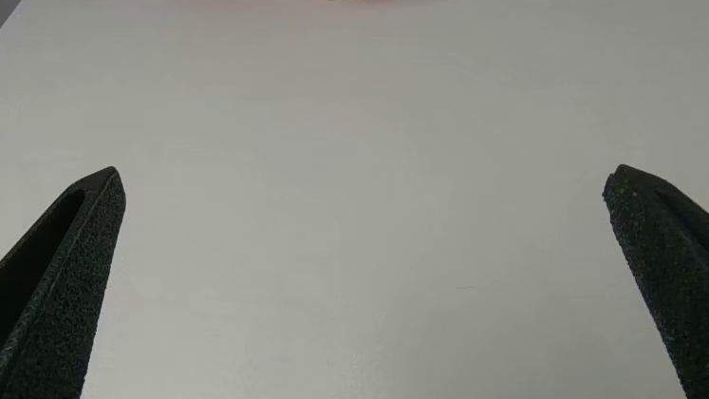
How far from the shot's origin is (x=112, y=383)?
241mm

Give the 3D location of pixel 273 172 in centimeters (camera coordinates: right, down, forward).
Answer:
(-4.3, -1.4, 32.3)

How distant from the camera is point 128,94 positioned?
388mm

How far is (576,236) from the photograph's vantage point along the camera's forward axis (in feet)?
0.91

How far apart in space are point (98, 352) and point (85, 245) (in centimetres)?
17.5

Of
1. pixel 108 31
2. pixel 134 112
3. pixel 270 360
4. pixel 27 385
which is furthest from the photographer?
pixel 108 31

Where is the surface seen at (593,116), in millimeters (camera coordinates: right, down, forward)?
(127, -44, 334)

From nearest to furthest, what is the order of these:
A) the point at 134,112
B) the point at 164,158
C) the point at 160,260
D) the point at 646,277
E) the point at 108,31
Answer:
the point at 646,277
the point at 160,260
the point at 164,158
the point at 134,112
the point at 108,31

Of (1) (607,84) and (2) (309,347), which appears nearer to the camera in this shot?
(2) (309,347)

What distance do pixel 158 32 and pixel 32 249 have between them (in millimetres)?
386

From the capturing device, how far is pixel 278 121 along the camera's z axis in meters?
0.35

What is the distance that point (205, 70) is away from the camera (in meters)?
0.40

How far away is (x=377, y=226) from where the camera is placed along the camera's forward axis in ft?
0.95

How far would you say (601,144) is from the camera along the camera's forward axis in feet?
1.04

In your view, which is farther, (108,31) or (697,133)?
(108,31)

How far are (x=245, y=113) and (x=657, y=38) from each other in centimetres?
25.3

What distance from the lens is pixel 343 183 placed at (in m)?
0.31

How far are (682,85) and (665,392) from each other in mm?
193

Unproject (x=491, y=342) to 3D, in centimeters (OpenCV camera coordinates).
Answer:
(5.3, 5.6, 24.3)

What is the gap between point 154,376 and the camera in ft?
0.79

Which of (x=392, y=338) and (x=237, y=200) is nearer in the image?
(x=392, y=338)

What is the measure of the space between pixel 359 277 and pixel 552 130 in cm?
13.7

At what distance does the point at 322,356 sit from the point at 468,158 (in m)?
0.13
